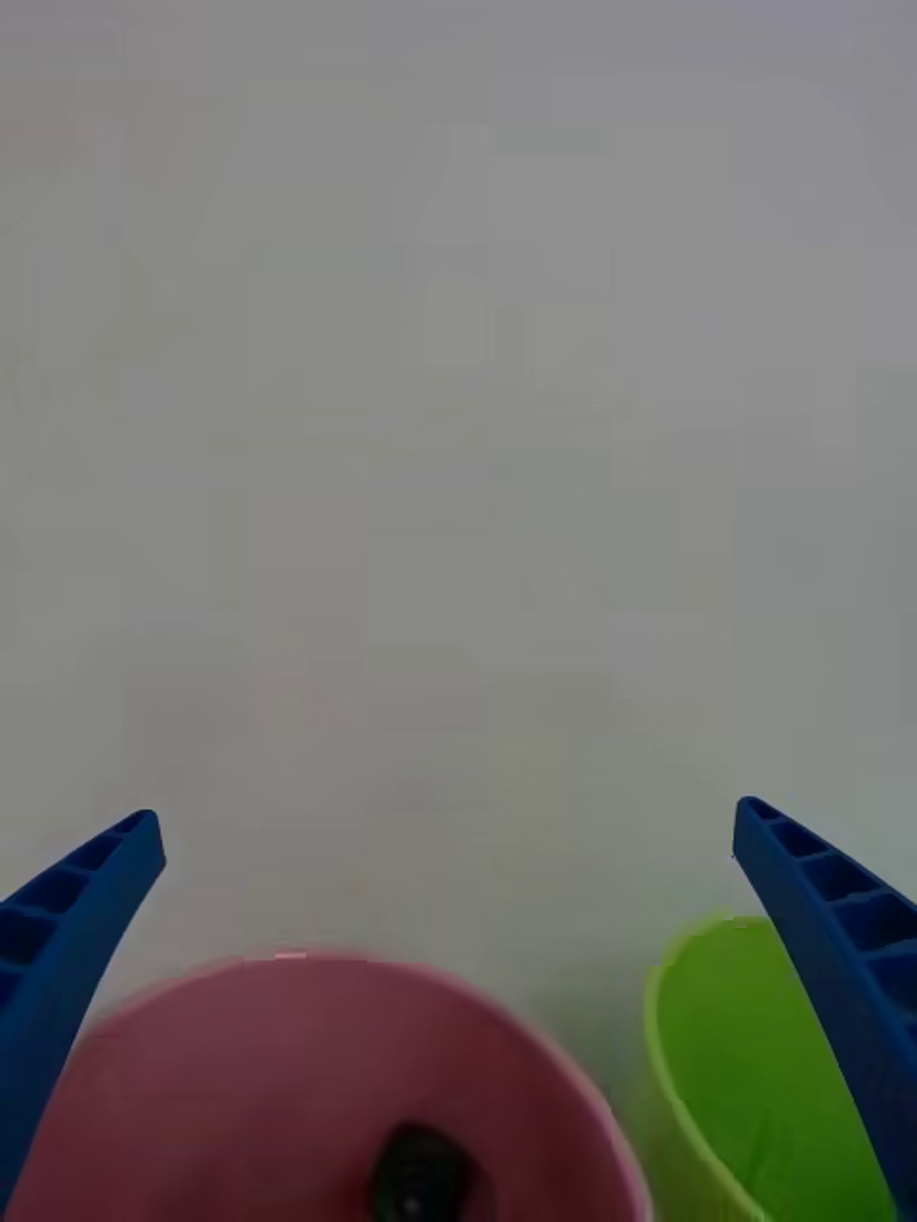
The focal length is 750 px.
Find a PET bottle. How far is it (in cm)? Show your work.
Position in the image: (426, 1173)
Edge pixels: (373, 1173), (472, 1173)
Size in pixels = 472 − 373 = 99 px
Physical size ≈ 3.3 cm
Depth = focal length × physical size / size in pixels = 750 × 3.3 / 99 = 25.0 cm
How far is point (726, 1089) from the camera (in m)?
0.310
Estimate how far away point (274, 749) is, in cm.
30.6
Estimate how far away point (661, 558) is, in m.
0.316
